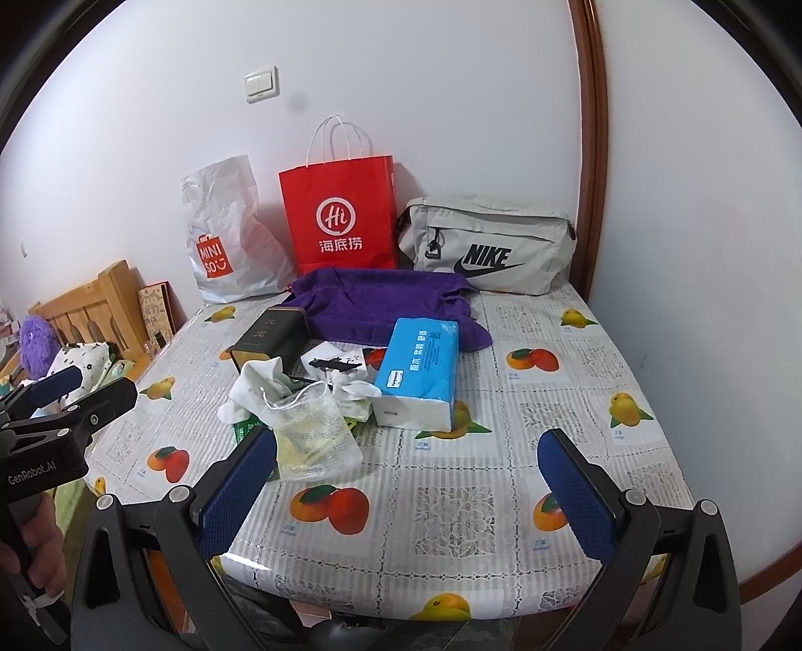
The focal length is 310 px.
Would rotating the camera to the right push the white plastic bag at (x=238, y=261) further from the centre of view?
Answer:
Yes.
After a top-bottom mirror of this image, would the white plastic bag at (x=238, y=261) sit in the left or right half?
Answer:
Left.
